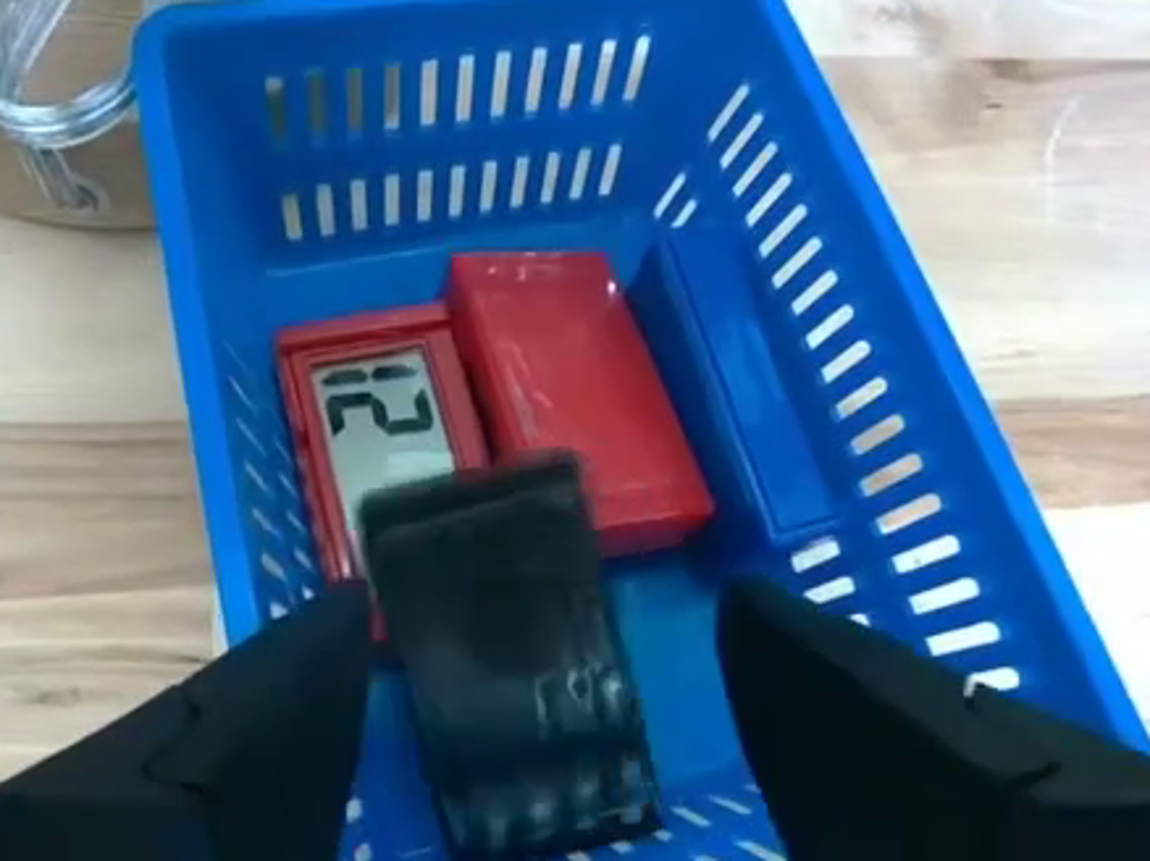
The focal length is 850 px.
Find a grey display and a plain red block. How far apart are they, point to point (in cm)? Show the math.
Grey display: pixel (374, 431), depth ≈ 16.1 cm
Plain red block: pixel (571, 408), depth ≈ 15.7 cm
Gap in the image plane ≈ 3.7 cm
Depth gap = 16.1 - 15.7 = 0.4 cm
Distance = √(gap in the image plane² + depth gap²) = √(3.7² + 0.4²) = 3.7 cm
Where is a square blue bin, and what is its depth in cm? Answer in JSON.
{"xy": [788, 379], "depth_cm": 15.7}
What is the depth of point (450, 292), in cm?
17.0
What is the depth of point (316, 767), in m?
0.082
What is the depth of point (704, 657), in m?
0.168
